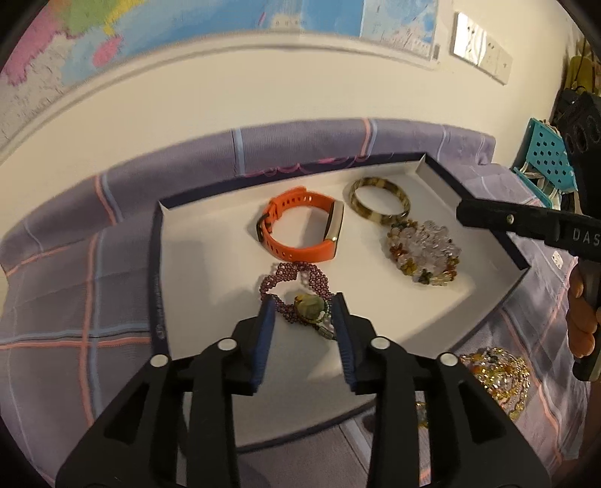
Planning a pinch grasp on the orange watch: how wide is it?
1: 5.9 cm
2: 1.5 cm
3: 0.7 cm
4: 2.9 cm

1

